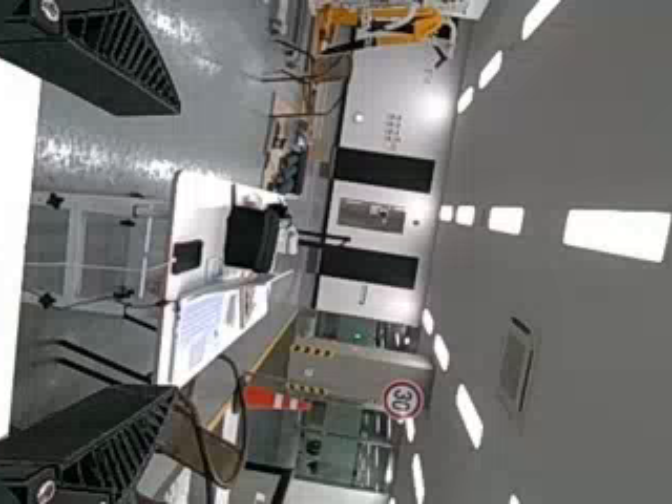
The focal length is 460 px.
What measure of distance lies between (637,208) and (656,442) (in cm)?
125.5

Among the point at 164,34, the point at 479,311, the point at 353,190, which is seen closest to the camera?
the point at 164,34

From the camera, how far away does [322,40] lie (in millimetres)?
5646

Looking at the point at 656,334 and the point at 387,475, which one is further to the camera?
the point at 387,475

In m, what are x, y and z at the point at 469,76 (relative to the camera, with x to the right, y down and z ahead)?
(2.429, -3.196, 8.163)

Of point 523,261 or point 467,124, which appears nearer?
point 523,261

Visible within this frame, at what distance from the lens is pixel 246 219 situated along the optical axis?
1493 millimetres

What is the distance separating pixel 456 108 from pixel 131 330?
7.913m

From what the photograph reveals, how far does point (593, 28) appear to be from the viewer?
3452 mm

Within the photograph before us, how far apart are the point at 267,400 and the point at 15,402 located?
136.97 inches

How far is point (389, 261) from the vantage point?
928.8 cm

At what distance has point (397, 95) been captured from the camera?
347.18 inches

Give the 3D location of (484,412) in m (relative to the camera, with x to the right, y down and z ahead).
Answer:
(1.535, 1.667, 4.659)

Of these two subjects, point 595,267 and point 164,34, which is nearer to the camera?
point 164,34

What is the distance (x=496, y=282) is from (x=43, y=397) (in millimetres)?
4276

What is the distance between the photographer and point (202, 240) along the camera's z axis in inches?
51.43

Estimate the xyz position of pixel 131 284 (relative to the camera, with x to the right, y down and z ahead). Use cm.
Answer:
(-101.4, 16.2, 228.3)

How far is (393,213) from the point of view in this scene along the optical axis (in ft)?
30.084

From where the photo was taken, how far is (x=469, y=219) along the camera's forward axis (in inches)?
259.41

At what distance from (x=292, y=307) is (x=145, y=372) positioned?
512.8cm

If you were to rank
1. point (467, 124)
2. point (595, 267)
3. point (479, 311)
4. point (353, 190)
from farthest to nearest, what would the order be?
point (353, 190), point (467, 124), point (479, 311), point (595, 267)

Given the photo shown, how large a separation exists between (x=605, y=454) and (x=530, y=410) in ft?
3.528

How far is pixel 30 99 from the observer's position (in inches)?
21.01
